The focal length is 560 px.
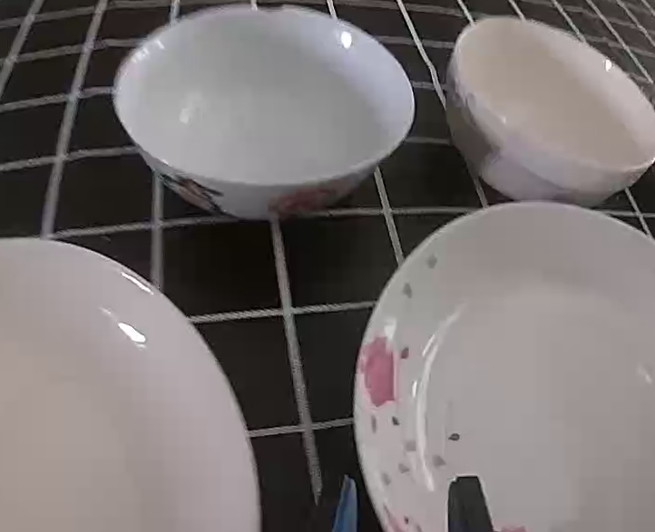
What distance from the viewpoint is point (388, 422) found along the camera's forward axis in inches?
6.81

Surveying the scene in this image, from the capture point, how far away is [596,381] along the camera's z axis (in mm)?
212

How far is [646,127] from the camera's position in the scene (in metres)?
0.245

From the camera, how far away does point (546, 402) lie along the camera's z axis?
0.668 ft

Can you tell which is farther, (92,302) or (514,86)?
(514,86)

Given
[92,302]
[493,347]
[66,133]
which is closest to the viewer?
[92,302]

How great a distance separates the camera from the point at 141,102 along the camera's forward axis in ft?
0.675

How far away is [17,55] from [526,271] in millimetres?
316

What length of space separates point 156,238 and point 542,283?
0.539ft

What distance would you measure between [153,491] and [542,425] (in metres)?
0.146

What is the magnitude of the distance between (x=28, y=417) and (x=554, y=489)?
7.69 inches

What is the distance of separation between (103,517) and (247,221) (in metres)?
0.134

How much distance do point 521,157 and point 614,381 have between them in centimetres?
10.5

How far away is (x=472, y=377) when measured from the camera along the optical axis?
20.3cm

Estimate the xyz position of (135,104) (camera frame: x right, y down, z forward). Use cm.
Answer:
(-7.6, -6.4, 20.2)

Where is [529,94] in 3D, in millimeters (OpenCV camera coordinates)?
(107, -97, 280)

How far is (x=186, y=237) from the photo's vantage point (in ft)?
0.757

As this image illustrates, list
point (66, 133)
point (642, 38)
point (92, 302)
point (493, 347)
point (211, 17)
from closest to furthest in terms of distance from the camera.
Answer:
1. point (92, 302)
2. point (493, 347)
3. point (211, 17)
4. point (66, 133)
5. point (642, 38)

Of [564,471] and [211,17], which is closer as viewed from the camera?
[564,471]

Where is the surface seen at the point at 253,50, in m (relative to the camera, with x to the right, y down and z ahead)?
(-0.036, -0.100, 0.242)

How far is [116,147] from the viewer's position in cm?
25.4

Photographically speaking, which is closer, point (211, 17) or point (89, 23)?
point (211, 17)

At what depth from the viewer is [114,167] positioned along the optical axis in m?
0.248
